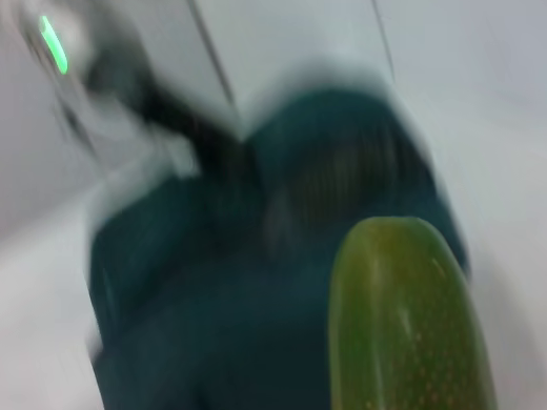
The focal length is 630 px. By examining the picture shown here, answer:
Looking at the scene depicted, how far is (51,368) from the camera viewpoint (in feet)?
2.298

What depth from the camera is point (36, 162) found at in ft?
4.023

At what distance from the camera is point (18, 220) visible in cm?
128.7

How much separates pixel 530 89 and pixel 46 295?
2.073 feet

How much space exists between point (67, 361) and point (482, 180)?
475 mm

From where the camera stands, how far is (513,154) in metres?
0.612

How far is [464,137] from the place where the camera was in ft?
2.173

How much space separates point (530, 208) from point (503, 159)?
0.080m

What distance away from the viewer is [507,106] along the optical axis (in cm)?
59.2

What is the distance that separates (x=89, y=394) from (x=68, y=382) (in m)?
0.043

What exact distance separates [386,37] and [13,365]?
22.07 inches

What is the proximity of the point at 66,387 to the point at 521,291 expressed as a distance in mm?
456

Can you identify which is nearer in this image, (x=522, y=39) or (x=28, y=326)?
(x=522, y=39)

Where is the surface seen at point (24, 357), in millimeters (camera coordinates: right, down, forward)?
(-287, 177, 737)

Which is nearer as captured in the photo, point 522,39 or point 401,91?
point 522,39

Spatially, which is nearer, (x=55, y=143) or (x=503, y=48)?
(x=503, y=48)

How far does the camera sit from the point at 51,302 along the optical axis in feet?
2.700

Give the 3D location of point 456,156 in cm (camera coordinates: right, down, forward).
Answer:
(18.5, -5.0, 65.0)

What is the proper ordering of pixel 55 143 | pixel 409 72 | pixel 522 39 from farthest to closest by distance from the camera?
pixel 55 143 > pixel 409 72 > pixel 522 39

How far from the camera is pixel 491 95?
60.2 centimetres

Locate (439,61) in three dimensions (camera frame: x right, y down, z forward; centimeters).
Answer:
(16.6, -14.4, 64.4)

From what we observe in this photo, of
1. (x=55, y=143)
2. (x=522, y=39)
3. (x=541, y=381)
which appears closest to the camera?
(x=541, y=381)

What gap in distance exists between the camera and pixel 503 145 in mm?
624
